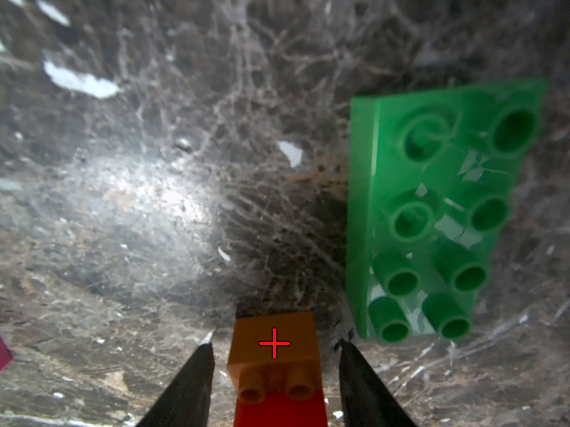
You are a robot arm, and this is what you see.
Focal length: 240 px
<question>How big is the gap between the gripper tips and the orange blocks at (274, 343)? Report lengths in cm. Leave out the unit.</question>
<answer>1.4</answer>
